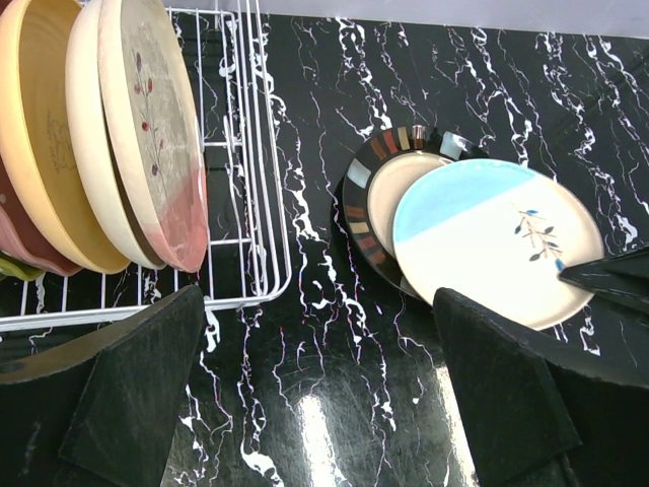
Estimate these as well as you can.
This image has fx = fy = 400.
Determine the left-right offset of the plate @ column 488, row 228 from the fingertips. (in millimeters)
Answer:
176 mm right, more or less.
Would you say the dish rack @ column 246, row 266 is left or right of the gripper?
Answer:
Left.
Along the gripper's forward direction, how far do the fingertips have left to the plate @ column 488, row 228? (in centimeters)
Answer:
Roughly 21.0 cm.
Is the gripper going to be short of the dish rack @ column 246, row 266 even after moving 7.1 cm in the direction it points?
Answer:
Yep
